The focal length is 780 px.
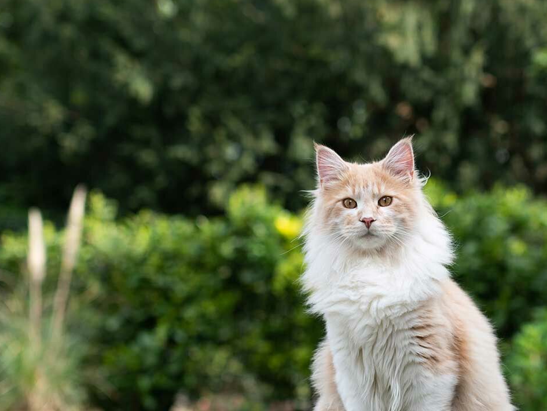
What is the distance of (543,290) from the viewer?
541 cm

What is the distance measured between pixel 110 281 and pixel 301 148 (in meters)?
3.30

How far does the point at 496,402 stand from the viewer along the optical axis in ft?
6.35

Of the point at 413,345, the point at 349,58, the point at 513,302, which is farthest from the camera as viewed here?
the point at 349,58

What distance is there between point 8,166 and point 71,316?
4571 millimetres

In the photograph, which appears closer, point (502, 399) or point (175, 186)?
point (502, 399)

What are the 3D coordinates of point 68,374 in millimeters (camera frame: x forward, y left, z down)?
(5595, 1433, 1185)

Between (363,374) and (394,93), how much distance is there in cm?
802

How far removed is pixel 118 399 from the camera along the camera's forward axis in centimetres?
595

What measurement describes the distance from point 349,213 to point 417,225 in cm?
18

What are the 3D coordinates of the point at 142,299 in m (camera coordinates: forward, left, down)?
(6.08, 1.01, 0.72)

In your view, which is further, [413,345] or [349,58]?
[349,58]

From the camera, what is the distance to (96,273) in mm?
6384

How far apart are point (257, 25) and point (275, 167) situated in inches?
68.1

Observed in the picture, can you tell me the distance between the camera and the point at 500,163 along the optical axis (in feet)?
30.8

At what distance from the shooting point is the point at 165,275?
597 centimetres

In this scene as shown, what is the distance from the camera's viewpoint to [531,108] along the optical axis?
30.6 feet

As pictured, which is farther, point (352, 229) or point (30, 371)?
point (30, 371)

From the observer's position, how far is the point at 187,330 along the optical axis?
5.81m

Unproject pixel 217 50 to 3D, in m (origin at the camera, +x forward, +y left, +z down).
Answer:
(9.26, 0.65, -1.84)

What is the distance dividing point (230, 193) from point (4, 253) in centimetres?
284

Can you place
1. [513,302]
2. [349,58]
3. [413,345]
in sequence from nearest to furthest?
[413,345] → [513,302] → [349,58]

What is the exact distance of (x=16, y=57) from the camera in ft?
31.7
